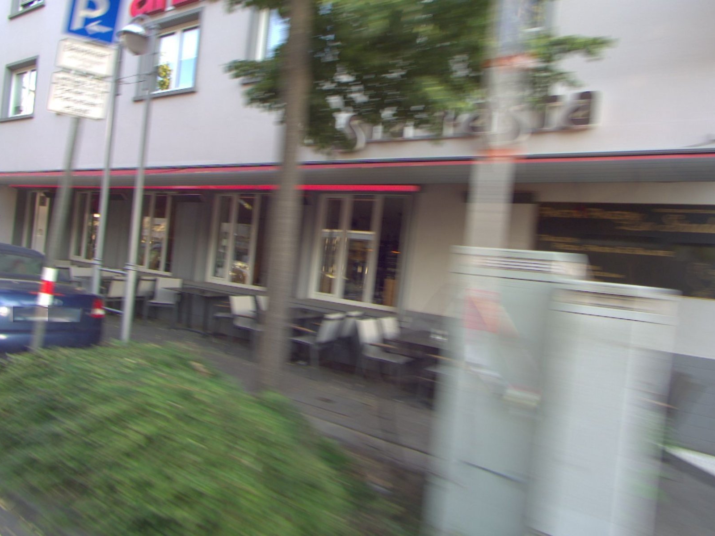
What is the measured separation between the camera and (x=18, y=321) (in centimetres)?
412

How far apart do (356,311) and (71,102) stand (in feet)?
14.8

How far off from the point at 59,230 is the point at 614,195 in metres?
12.3

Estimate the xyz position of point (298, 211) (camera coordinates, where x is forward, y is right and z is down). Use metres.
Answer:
(3.44, -0.46, -0.43)

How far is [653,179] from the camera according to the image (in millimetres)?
3585

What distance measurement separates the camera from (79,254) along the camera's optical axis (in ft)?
37.6

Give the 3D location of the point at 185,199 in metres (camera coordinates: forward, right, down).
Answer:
(8.75, -3.46, -1.31)

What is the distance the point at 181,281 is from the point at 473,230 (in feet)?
19.0

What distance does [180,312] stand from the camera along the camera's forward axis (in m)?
8.69

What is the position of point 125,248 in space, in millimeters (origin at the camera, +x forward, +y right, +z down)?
(9954, -5340, -424)

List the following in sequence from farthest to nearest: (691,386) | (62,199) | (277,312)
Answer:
(62,199)
(691,386)
(277,312)

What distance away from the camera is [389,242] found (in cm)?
1436

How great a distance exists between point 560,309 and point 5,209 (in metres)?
15.7

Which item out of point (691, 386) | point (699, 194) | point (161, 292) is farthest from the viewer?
point (161, 292)

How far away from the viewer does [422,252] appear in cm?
650

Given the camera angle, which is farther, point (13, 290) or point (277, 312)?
point (13, 290)

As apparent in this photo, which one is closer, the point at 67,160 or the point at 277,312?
the point at 277,312

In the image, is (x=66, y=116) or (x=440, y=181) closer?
(x=66, y=116)

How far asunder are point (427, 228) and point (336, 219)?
6.93m

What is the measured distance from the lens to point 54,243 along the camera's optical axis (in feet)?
37.1

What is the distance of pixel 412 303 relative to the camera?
6522 millimetres

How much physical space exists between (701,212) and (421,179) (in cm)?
314

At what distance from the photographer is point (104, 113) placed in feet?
11.2
